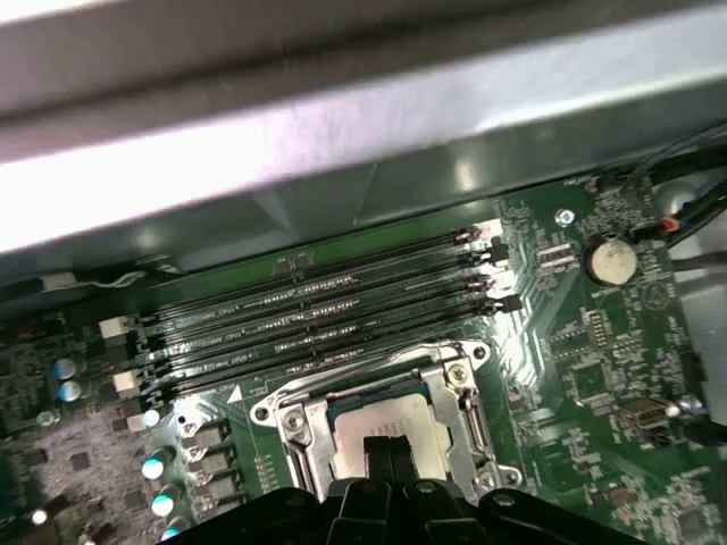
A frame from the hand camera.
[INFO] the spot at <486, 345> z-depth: 19.2 cm
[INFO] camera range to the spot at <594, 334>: 19.6 cm
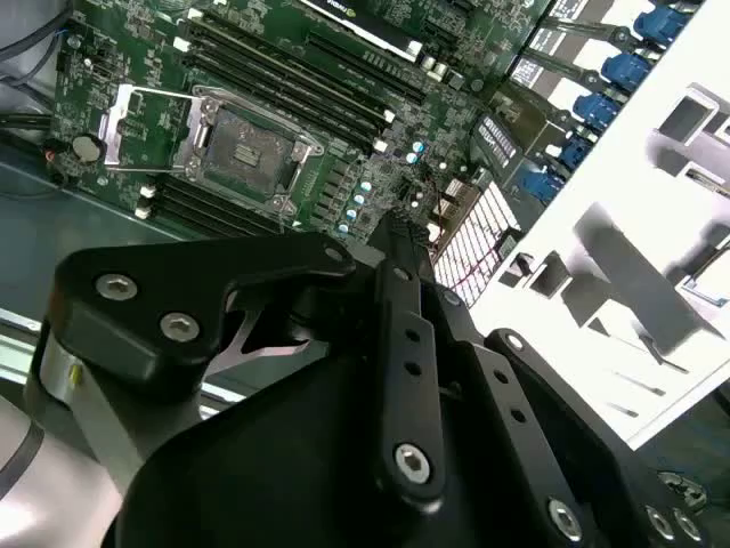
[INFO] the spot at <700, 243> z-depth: 38.8 cm
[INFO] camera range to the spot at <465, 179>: 34.3 cm
